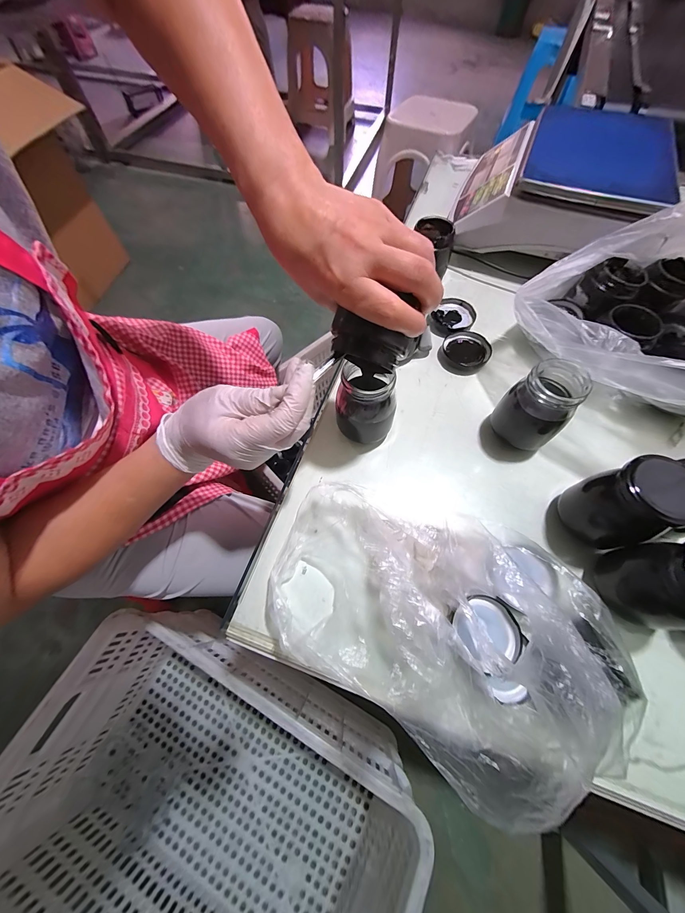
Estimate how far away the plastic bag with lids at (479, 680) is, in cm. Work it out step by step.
Edge pixels: (301, 506), (622, 775)
Physical span: about 34.5 cm
Span in the image = sqrt((622 - 301)^2 + (775 - 506)^2) = 419 px
Focal length: about 310 px
Depth = focal length * physical span / span in the image = 310 * 34.5 / 419 = 25.5 cm
